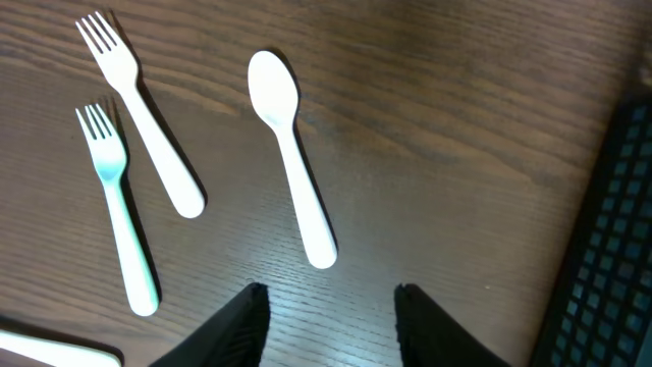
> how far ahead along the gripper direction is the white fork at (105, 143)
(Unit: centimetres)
about 16.2 cm
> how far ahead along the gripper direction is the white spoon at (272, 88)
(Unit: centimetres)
about 17.0 cm
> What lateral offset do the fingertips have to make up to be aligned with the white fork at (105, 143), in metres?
left 0.166 m
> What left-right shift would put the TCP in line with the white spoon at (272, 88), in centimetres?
left 3.9 cm
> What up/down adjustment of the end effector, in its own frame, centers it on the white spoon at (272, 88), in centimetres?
up 3.0 cm
